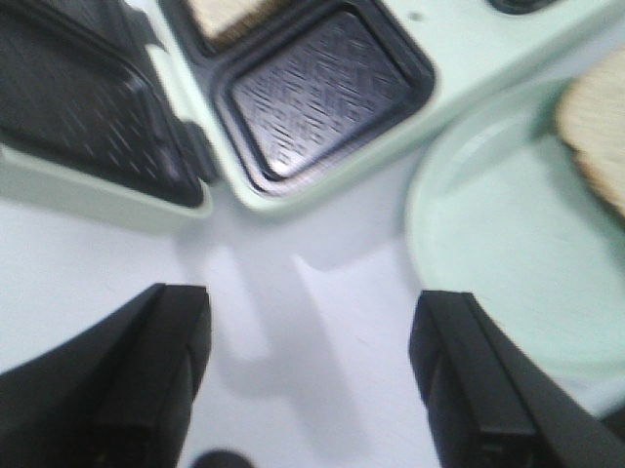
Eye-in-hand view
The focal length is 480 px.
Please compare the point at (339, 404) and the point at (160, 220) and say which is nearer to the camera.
Of the point at (160, 220) and the point at (339, 404), the one nearer the lens is the point at (160, 220).

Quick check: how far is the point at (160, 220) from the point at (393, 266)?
The direct distance between the point at (160, 220) and the point at (393, 266) works out to 157 millimetres.

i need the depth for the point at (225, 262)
The depth of the point at (225, 262) is 369 millimetres.

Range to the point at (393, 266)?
The distance between the lens and the point at (393, 266) is 326 millimetres.

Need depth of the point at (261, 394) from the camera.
The point at (261, 394) sits 329 millimetres from the camera.

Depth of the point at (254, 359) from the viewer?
The range from the camera to the point at (254, 359) is 338 millimetres.

